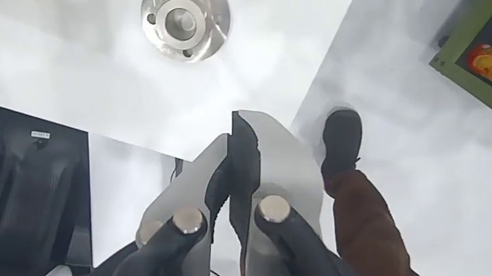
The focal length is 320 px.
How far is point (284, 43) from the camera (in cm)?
20.8
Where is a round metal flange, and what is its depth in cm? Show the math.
Position in the image: (184, 6)
Endpoints: (141, 15), (230, 15)
Span in the image = 230 - 141 = 89 px
True span ≈ 5.8 cm
Depth = focal length · true span / span in the image = 320 · 5.8 / 89 = 20.9 cm
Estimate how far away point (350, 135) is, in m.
0.892
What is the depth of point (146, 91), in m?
0.235
